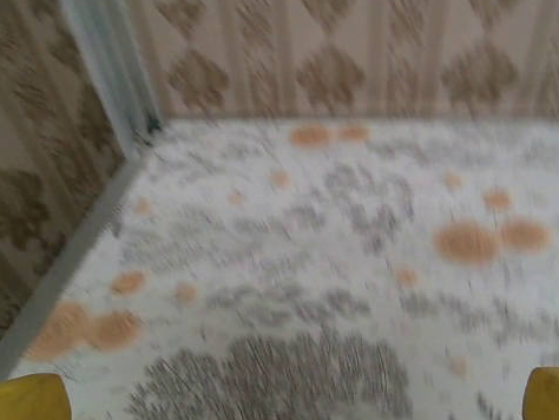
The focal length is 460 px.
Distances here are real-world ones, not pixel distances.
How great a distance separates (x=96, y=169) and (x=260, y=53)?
20.5cm

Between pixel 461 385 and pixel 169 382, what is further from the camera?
pixel 169 382

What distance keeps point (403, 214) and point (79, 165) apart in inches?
12.27

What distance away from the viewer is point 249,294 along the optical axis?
304 mm

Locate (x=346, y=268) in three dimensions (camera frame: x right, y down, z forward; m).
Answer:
(0.045, 0.040, 0.311)

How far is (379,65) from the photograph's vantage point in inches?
17.56

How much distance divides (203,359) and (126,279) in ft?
0.305

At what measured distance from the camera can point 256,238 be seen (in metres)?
0.343

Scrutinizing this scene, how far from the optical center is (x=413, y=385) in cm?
24.5

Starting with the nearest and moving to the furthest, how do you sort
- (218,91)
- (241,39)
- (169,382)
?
(169,382)
(241,39)
(218,91)

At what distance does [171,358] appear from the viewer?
276 mm

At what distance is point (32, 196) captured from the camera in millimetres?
392

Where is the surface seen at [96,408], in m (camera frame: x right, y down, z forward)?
(-0.104, 0.113, 0.257)

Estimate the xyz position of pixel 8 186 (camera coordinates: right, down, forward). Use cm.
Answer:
(-21.5, -1.8, 36.6)

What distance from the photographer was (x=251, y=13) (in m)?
0.437

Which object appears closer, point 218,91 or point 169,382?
point 169,382

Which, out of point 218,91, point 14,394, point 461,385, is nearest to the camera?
point 14,394

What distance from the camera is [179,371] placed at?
0.268m

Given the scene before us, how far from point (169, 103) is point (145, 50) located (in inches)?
2.47

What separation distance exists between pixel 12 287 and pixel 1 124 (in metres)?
0.130

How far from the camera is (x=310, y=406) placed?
243 mm

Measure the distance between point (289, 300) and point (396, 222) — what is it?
10.2 centimetres

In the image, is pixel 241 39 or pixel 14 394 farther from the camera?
pixel 241 39
